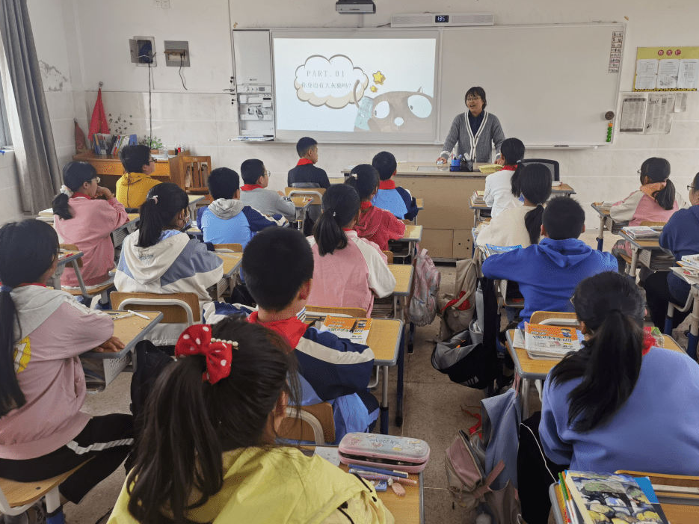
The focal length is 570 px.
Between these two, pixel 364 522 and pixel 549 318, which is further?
pixel 549 318

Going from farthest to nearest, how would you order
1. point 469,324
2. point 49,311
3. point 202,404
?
point 469,324 > point 49,311 > point 202,404

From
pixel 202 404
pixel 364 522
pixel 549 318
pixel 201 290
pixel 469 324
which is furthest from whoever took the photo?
pixel 469 324

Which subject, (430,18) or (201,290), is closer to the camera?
(201,290)

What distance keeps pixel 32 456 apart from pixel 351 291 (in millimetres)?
1331

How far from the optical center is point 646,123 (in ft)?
20.4

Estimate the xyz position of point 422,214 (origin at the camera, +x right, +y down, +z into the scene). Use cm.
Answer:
(71, -46, 542)

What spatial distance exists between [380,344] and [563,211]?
100 centimetres

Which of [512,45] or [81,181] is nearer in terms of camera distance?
[81,181]

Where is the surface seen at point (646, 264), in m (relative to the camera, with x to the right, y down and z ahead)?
(1.90, 0.02, 3.57)

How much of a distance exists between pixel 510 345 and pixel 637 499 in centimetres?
97

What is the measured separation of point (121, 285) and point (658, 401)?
224 centimetres

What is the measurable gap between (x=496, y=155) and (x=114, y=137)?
452cm

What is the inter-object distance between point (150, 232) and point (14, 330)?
0.97 m

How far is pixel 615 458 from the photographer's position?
139 cm

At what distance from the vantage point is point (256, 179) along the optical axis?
13.9ft

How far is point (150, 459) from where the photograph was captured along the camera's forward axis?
870mm

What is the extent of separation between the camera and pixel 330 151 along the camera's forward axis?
6.82m

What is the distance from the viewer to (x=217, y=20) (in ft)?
21.4

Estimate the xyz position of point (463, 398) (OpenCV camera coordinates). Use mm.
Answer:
(616, 740, 3066)

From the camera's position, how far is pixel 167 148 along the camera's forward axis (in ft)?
22.9

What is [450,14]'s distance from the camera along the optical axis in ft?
20.2

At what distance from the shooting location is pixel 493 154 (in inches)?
260
